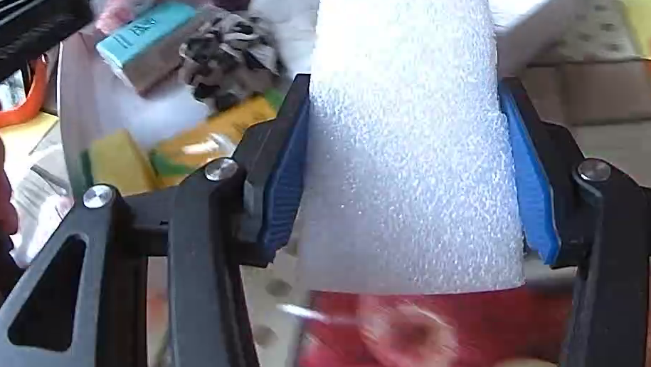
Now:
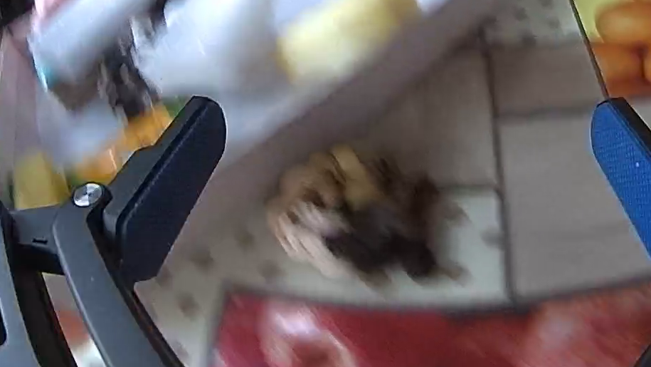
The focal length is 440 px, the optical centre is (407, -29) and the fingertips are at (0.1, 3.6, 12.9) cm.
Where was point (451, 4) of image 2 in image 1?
[526, 24]
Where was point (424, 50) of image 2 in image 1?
[501, 64]
